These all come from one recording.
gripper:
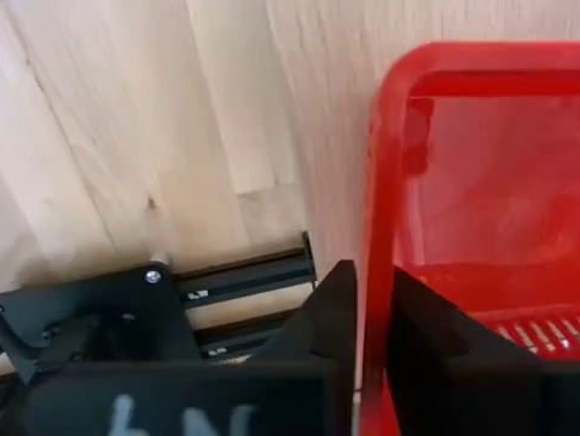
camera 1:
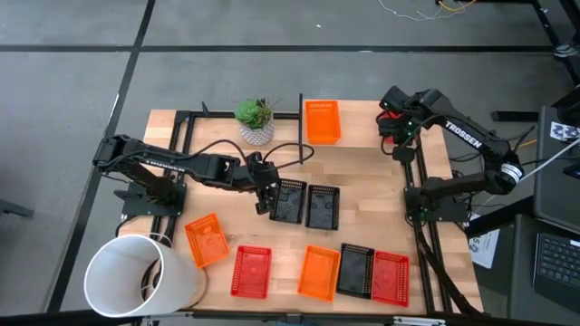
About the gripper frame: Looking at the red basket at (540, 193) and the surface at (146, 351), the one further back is the surface at (146, 351).
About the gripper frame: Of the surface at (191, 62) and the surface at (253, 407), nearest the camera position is the surface at (253, 407).
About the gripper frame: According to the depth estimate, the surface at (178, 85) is 0.259 m from the camera.
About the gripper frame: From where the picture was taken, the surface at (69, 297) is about 0.287 m away.
